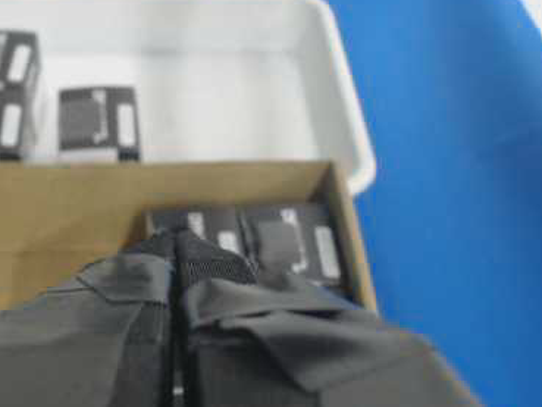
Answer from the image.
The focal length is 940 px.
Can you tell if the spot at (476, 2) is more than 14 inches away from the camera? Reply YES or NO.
YES.
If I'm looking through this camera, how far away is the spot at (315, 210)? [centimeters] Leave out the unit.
46.1
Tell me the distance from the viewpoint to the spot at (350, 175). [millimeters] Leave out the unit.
508
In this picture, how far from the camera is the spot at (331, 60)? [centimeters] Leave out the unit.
55.9
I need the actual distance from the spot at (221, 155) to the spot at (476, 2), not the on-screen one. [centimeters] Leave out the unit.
23.1
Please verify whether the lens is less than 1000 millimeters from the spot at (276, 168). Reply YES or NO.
YES.
